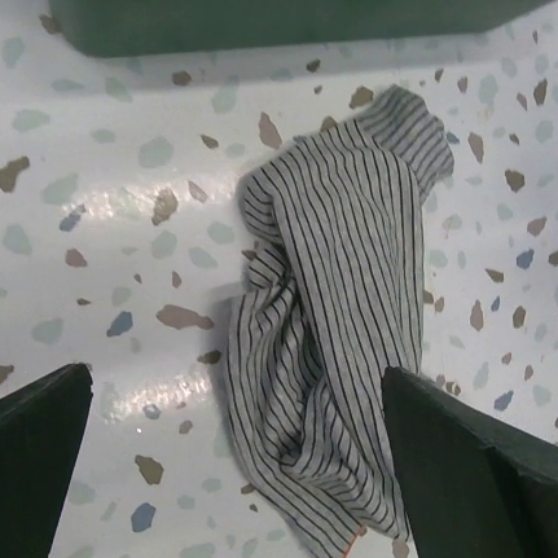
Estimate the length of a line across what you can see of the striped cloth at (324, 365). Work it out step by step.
Real size ≈ 25.1 cm
Edges: (303, 541), (354, 118)
Size in pixels = √((354 − 303)² + (541 − 118)²) = 426 px
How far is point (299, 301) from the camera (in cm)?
27.6
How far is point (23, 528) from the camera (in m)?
0.11
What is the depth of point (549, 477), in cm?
7.1
